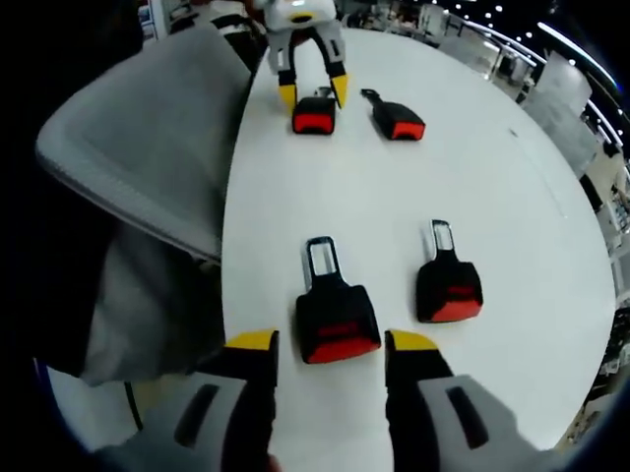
How far does the camera sit from the spot at pixel 365,213? In millimetres, please. 182
Camera distance of the spot at pixel 329,87? In millimetres, please. 291
What is the depth value of the spot at pixel 489,176? In millimetres, please. 216
